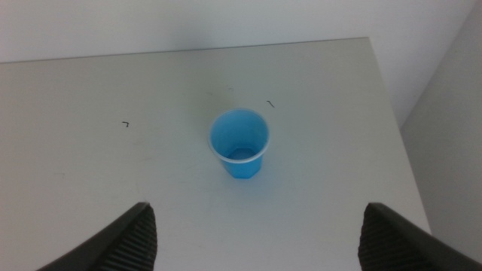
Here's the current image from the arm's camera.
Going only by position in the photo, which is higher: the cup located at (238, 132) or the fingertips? the cup located at (238, 132)
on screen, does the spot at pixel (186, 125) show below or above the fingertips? above
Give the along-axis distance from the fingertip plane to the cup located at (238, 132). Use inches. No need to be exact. approximately 12 inches
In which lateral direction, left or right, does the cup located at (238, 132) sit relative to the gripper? left
